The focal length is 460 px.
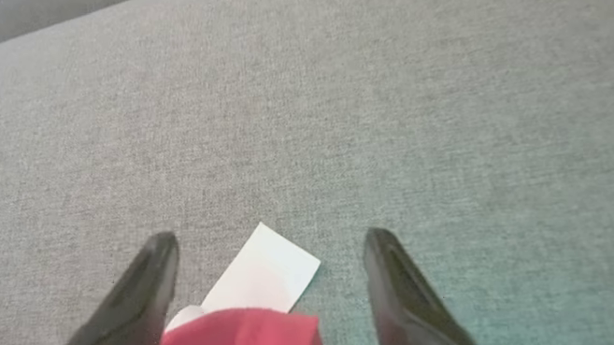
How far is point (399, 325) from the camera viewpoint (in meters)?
0.081

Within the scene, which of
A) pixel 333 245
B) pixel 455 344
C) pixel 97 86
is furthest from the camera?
pixel 97 86

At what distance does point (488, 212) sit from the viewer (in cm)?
14.6

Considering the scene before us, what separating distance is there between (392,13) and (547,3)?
0.059 meters

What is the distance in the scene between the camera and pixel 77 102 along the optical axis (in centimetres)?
21.7

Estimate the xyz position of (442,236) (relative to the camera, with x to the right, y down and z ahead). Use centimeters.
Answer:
(4.1, 2.0, 14.4)

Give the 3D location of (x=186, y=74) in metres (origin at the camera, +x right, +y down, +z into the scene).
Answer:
(-0.055, -0.045, 0.210)

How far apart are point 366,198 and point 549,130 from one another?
0.063 metres

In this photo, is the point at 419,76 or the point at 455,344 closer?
the point at 455,344

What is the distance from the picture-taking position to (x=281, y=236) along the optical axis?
153mm

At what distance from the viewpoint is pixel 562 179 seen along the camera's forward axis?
0.486 ft

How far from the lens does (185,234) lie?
6.32 inches

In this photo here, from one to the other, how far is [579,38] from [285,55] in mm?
111

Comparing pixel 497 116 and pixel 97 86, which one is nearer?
pixel 497 116

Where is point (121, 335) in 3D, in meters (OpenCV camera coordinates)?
(-0.032, 0.028, 0.075)

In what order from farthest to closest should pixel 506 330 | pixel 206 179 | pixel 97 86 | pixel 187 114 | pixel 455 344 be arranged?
pixel 97 86
pixel 187 114
pixel 206 179
pixel 506 330
pixel 455 344

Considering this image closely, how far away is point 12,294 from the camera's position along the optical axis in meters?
0.161

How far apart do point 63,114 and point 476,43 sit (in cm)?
18.4

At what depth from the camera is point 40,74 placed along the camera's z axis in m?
0.243

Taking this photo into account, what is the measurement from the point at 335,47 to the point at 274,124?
46mm

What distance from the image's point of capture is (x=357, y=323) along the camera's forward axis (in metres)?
0.134

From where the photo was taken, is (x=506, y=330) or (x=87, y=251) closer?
(x=506, y=330)

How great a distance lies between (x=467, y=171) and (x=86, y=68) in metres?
0.193
